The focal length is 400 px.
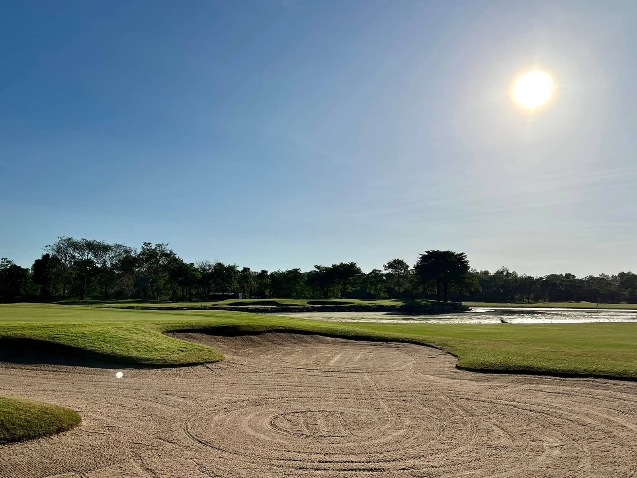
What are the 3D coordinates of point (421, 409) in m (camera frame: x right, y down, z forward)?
(2.39, 3.95, 9.23)

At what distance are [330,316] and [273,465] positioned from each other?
48246mm

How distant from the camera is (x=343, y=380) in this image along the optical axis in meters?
12.1

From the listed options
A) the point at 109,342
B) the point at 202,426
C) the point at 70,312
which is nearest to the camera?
the point at 202,426

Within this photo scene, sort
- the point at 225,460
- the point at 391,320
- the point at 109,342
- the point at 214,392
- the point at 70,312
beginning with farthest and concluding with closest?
1. the point at 391,320
2. the point at 70,312
3. the point at 109,342
4. the point at 214,392
5. the point at 225,460

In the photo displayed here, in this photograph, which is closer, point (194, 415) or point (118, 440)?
point (118, 440)

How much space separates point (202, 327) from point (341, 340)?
6.94 metres

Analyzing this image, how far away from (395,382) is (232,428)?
18.3 ft

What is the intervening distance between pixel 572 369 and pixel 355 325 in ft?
62.3

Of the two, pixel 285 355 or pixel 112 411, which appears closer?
pixel 112 411

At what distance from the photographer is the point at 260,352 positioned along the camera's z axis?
17.3 metres

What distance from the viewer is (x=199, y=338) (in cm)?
1833

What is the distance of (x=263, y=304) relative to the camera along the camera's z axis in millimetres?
73000

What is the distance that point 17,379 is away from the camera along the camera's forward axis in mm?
11508

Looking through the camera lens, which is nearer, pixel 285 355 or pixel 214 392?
pixel 214 392

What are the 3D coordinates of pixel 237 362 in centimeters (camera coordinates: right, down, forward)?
(-298, 454, 1461)

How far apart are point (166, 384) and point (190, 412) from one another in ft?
9.16

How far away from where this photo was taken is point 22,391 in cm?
1027

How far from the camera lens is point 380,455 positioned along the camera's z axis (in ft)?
22.2

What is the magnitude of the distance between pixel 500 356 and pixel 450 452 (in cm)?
926

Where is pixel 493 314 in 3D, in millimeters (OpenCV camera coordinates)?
(28714, 12409, 65438)

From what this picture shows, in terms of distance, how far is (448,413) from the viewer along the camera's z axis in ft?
29.2

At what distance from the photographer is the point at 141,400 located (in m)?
9.66
